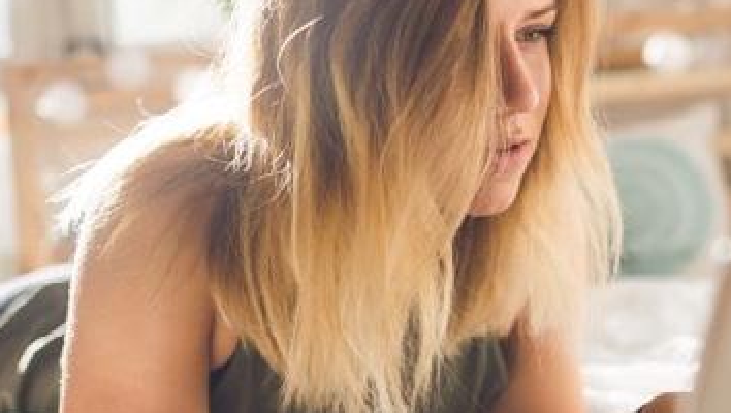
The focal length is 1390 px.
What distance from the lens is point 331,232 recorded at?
1005 mm

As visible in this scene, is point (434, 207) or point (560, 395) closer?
point (434, 207)

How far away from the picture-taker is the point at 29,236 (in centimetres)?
259

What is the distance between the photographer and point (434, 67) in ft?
3.22

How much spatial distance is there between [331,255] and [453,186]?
0.35 feet

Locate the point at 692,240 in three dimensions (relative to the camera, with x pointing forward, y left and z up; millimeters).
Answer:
(2436, -583, -61)

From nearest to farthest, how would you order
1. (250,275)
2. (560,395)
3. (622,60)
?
(250,275)
(560,395)
(622,60)

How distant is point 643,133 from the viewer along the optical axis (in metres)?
2.57

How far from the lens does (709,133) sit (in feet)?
8.54

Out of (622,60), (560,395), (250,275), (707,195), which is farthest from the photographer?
(622,60)

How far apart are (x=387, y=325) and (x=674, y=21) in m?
1.85

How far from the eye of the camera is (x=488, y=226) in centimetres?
123

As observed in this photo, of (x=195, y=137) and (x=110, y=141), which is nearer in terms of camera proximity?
(x=195, y=137)

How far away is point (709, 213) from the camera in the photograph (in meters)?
2.46

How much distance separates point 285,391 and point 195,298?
0.38 feet

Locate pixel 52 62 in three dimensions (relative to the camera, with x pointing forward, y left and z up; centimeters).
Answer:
(271, 59, 27)

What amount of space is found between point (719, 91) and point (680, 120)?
26 centimetres

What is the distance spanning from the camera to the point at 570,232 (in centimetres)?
128

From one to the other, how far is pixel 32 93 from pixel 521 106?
1.75 metres

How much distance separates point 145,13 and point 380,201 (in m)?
2.01

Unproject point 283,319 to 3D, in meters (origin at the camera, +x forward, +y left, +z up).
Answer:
(1.00, 0.06, -0.08)

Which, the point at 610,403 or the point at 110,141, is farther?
the point at 110,141

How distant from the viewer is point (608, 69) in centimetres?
292
